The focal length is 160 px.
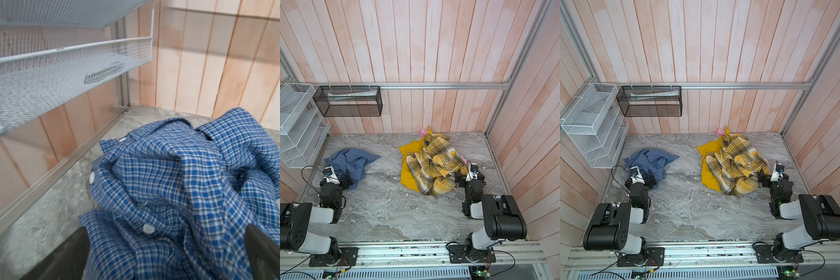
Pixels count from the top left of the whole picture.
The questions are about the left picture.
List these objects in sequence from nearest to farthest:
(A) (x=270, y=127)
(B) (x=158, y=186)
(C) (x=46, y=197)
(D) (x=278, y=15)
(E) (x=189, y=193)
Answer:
(E) (x=189, y=193), (B) (x=158, y=186), (C) (x=46, y=197), (D) (x=278, y=15), (A) (x=270, y=127)

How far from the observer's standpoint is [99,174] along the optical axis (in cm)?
17.1

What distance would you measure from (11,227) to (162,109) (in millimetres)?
389

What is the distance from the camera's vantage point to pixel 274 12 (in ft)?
0.98

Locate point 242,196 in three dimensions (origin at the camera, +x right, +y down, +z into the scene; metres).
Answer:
(0.110, 0.057, 0.152)

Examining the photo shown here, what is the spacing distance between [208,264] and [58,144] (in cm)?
33.9

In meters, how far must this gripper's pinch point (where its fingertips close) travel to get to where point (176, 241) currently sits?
0.07

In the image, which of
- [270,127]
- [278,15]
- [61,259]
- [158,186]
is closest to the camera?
[61,259]

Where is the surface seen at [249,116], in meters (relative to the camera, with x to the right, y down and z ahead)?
(0.133, -0.026, 0.171)

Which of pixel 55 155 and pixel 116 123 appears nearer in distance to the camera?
pixel 55 155

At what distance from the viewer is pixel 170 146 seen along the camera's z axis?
0.12m

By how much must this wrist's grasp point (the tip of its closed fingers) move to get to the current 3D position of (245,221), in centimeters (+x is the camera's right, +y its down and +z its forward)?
(5.7, 0.0, 0.4)

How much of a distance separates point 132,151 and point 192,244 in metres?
0.10

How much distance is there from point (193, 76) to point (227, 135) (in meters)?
0.32

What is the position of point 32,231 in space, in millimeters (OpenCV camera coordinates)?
(-128, 105, 214)

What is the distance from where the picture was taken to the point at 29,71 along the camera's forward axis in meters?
0.15

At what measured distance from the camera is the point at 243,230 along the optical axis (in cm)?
9.2

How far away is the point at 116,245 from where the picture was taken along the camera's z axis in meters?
0.14

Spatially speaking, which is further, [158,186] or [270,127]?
[270,127]

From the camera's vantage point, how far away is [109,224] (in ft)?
0.57

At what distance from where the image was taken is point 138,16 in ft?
1.37

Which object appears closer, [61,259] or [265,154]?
[61,259]

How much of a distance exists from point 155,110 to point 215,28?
0.790 ft

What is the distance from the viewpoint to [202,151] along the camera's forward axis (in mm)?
118

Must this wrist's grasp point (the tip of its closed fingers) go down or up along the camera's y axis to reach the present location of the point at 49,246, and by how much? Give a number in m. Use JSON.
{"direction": "down", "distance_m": 0.061}

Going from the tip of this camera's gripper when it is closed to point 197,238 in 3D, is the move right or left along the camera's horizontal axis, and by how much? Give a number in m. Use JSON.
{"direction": "right", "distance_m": 0.032}

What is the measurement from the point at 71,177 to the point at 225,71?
0.42 meters
